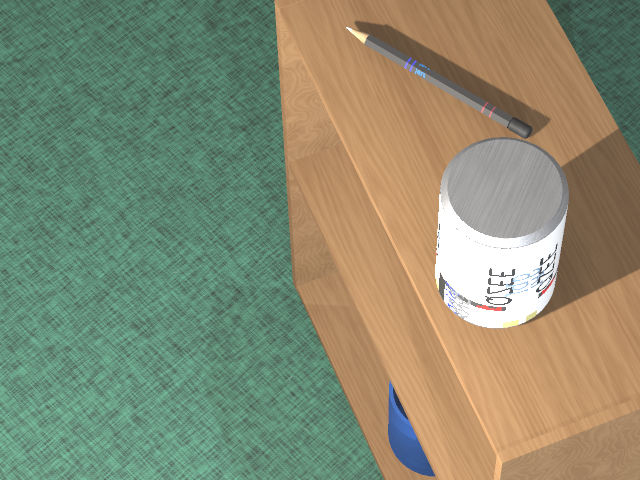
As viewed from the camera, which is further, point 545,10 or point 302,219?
point 302,219

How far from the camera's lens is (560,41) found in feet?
4.657

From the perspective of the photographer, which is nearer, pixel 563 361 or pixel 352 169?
pixel 563 361

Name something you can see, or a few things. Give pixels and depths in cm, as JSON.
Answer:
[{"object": "pencil", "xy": [444, 84], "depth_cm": 139.5}]

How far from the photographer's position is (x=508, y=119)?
54.37 inches

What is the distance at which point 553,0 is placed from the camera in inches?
75.84

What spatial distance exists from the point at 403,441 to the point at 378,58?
0.373m

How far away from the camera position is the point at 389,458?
1.707 metres

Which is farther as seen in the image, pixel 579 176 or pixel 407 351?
pixel 407 351

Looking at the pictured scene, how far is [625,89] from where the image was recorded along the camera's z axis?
1879 mm

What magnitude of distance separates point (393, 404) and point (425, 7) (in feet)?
1.141

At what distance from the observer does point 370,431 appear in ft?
5.640

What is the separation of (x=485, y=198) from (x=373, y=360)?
20.87 inches

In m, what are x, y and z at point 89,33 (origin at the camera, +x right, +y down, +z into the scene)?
(-0.205, -0.184, 1.919)

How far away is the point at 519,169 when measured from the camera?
124.5 cm

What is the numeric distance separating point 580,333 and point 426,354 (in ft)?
0.762

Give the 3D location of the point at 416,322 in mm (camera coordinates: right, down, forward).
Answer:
(69, 59, 1543)

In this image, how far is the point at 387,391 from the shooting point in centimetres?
173.6
